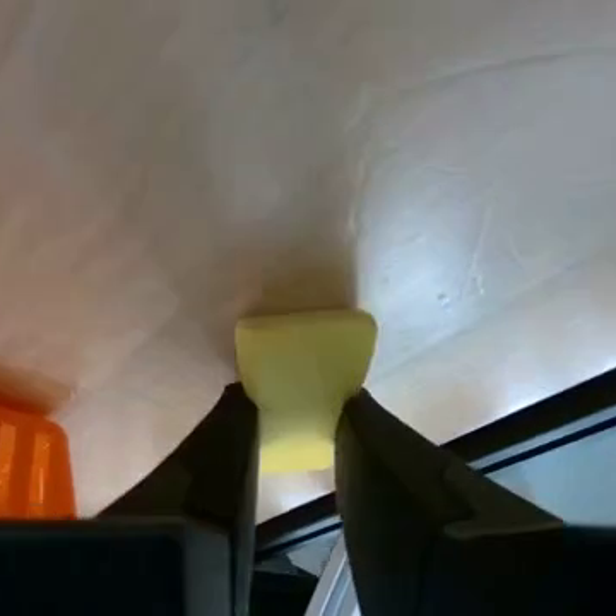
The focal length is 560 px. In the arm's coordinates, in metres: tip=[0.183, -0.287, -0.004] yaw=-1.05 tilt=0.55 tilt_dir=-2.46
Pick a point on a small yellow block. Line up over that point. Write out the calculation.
Small yellow block: at (303, 384)
Where the gripper would land: (290, 410)
Gap right in the image ~ 0.002 m
Gap up in the image ~ 0.011 m
Image right, in the arm's axes = (cos(yaw), sin(yaw)) = (cos(-1.05), sin(-1.05)) = (0.498, -0.867)
Image up, in the arm's axes = (-sin(yaw), cos(yaw)) = (0.867, 0.498)
Move = gap right * image right + gap up * image up = 0.002 * (0.498, -0.867) + 0.011 * (0.867, 0.498) = (0.011, 0.004) m
Goal = tip + move = (0.183, -0.287) + (0.011, 0.004) = (0.194, -0.283) m
Length of the move = sqrt(0.011**2 + 0.004**2) = 0.012 m
Lined up before moving (within 0.02 m)? 0.012 < 0.02, so yes
